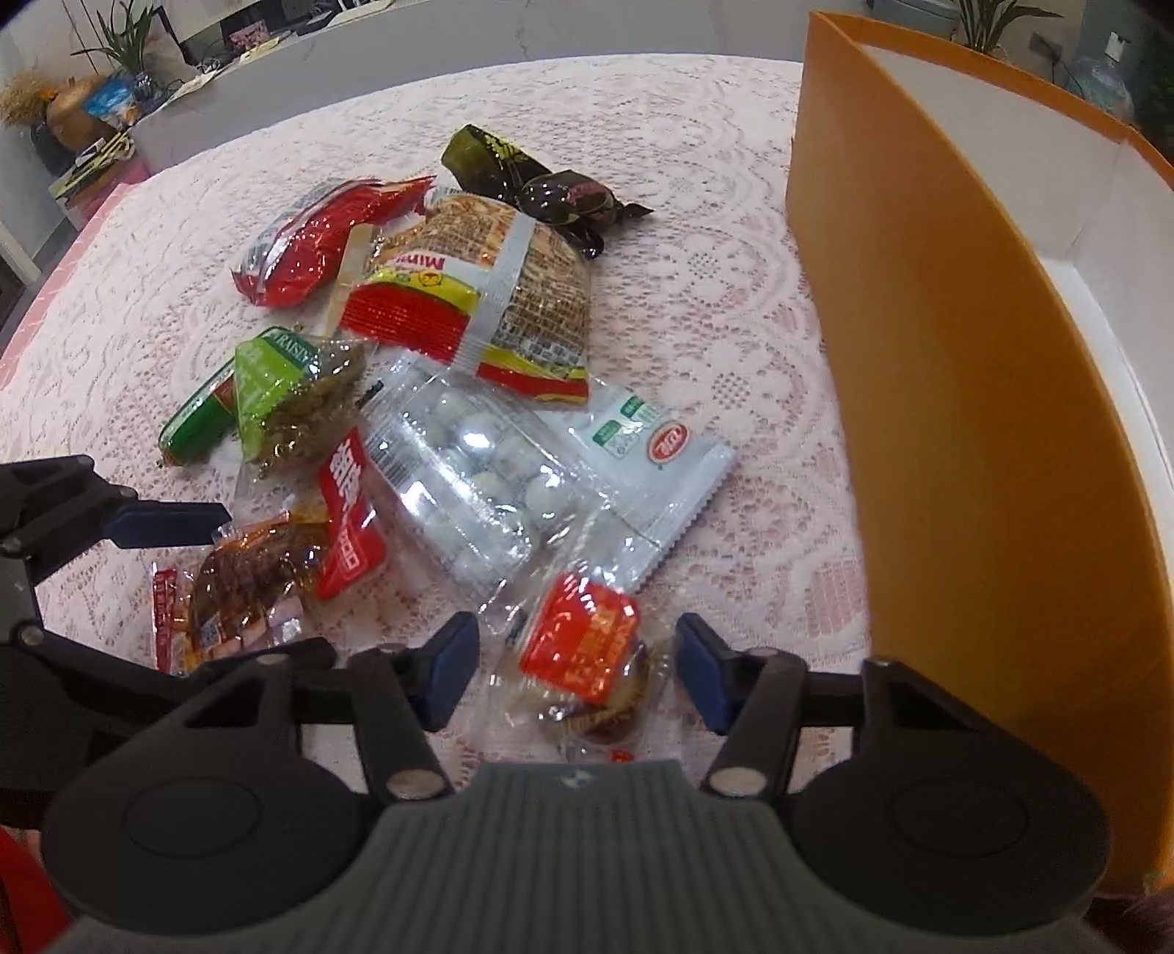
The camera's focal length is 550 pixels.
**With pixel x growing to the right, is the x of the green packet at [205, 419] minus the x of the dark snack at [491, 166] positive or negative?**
negative

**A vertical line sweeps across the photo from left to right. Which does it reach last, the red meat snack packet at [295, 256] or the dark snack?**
the dark snack

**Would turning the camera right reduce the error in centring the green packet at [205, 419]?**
no

